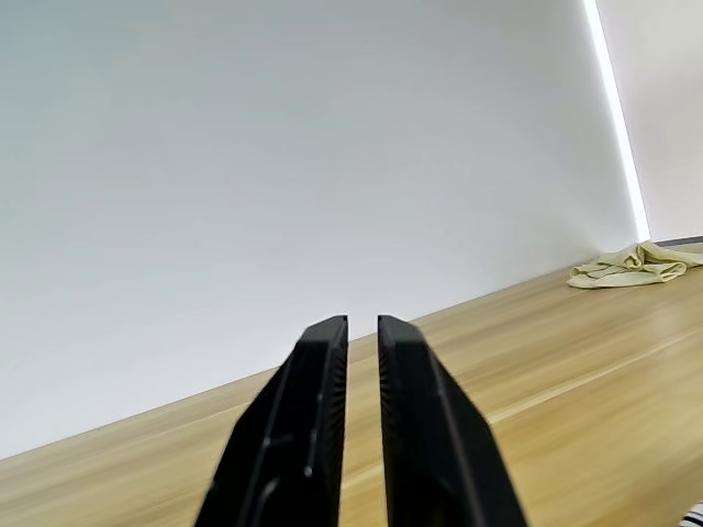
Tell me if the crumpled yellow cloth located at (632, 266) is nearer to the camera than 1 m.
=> Yes
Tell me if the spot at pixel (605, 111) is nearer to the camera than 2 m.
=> Yes
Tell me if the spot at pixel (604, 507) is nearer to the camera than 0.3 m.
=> Yes
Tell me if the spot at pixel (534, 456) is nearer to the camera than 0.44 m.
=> Yes
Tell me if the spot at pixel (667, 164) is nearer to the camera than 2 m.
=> Yes
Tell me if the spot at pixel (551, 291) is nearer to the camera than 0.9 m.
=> Yes
